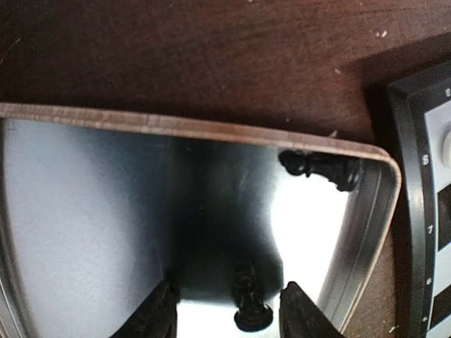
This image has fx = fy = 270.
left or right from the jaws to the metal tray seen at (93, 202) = left
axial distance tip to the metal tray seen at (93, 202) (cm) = 0.9
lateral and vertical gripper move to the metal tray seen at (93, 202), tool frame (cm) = left by 4.9; up by 3.6
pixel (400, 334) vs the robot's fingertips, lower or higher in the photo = lower
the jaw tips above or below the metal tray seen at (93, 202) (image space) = below
